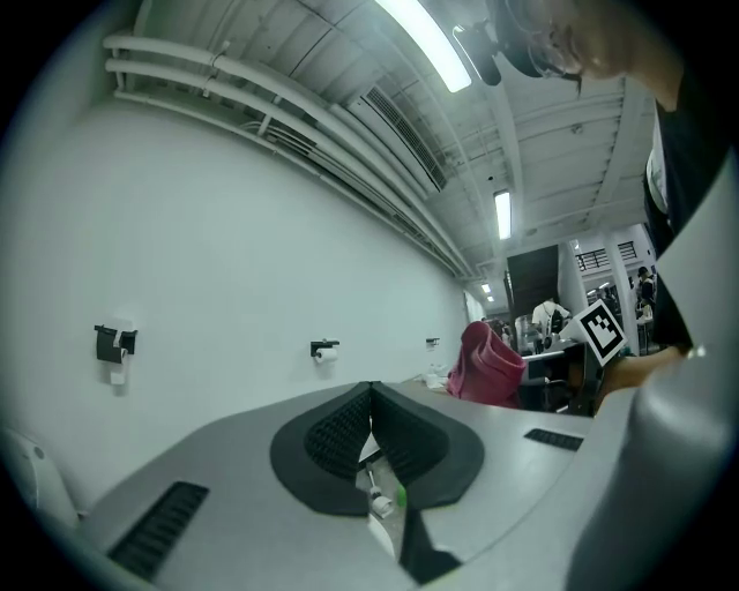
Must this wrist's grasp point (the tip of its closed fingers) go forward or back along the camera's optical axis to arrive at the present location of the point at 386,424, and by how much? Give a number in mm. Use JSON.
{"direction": "back", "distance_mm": 21}

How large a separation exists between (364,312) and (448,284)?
284.1 cm

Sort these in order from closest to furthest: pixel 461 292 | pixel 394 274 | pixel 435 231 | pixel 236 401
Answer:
pixel 236 401 → pixel 394 274 → pixel 435 231 → pixel 461 292

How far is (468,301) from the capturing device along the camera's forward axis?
14.916 ft

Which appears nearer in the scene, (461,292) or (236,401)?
(236,401)

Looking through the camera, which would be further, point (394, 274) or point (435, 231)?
point (435, 231)

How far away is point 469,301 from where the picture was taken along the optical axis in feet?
15.100

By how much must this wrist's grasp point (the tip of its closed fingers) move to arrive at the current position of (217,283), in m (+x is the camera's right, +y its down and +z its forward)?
(-0.802, -0.109, 0.627)

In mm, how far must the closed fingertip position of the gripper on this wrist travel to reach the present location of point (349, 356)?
1254

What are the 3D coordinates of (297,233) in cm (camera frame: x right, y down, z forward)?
(-52.8, -43.7, 117.3)

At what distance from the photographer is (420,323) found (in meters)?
2.265

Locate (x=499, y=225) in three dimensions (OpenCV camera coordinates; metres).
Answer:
(1.857, -0.985, 2.080)

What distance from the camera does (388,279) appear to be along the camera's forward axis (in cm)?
190.4

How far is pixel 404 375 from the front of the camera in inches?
68.78

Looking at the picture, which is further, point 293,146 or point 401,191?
point 401,191

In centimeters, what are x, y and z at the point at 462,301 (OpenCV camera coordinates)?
(249.0, 21.4, 439.1)

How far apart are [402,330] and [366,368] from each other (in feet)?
2.242

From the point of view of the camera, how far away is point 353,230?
165.6 cm

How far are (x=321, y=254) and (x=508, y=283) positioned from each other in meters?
4.953

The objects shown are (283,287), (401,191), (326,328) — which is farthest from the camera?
(401,191)

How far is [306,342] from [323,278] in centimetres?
47.8

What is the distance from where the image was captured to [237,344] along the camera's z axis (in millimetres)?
754

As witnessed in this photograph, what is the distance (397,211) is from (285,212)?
1.376 m

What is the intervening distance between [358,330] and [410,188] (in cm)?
151.6

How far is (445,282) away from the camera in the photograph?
3.486 m

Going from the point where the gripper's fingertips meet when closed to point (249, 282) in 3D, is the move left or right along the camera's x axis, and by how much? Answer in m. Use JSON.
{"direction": "left", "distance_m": 0.687}

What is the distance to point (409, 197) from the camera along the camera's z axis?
67.03 inches
